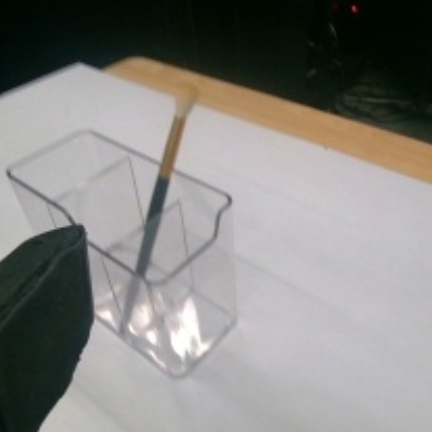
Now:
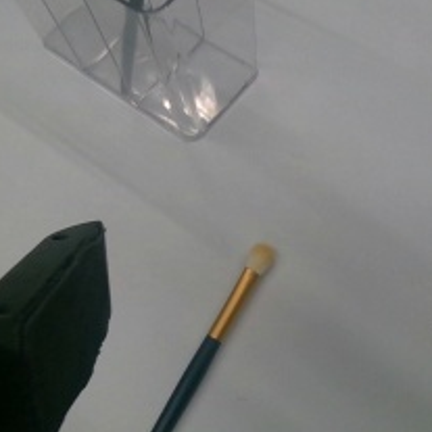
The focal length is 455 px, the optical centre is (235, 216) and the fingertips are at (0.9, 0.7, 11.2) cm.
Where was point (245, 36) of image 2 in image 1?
[227, 289]
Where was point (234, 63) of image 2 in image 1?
[217, 311]
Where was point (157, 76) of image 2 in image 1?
[152, 318]
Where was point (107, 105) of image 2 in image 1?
[106, 343]
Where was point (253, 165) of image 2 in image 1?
[231, 405]
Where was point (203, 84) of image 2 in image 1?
[191, 328]
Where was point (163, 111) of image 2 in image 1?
[155, 349]
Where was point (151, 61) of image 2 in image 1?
[149, 311]
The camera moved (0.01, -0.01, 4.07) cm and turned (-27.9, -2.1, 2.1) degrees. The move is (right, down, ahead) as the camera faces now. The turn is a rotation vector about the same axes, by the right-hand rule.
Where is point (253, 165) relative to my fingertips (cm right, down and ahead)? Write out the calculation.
Match in image 1: (231, 405)
Lens distortion: small
Without the rotation = (231, 405) rotated by (27.9, 2.1, -2.1) degrees = (250, 173)
Shift in y = 173 − 165 = 8 px, too small to triangulate
Estimated depth ≈ 23.2 cm
Right of the camera = (x − centre x) × depth ÷ focal length = (253 − 235) × 23.2 ÷ 455 = 0.9 cm
Down from the camera = (y − centre y) × depth ÷ focal length = (165 − 216) × 23.2 ÷ 455 = -2.6 cm
From the fingertips = (right, down, depth) − fingertips = (0.9, -2.6, 23.2) − (0.9, 0.7, 11.2) = (0.0, -3.3, 12.0) cm
Would closing now pinch that exact spot? no
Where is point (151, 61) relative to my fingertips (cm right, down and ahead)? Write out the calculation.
Match in image 1: (149, 311)
Lens distortion: small
Without the rotation = (149, 311) rotated by (27.9, 2.1, -2.1) degrees = (165, 88)
Shift in y = 88 − 61 = 27 px
Pixels from centre = 88 − 216 = -128 px
Depth = (focal length × move down − pixels from centre × move ahead) ÷ shift = (455 × (-0.01) − (-128) × 4.07) ÷ 27 = (-4.55 − (-520.96)) ÷ 27 = 516.41 ÷ 27 = 19.1 cm
Right of the camera = (x − centre x) × depth ÷ focal length = (151 − 235) × 19.1 ÷ 455 = -3.5 cm
Down from the camera = (y − centre y) × depth ÷ focal length = (61 − 216) × 19.1 ÷ 455 = -6.5 cm
From the fingertips = (right, down, depth) − fingertips = (-3.5, -6.5, 19.1) − (0.9, 0.7, 11.2) = (-4.4, -7.2, 7.9) cm
Would closing now pinch that exact spot? no
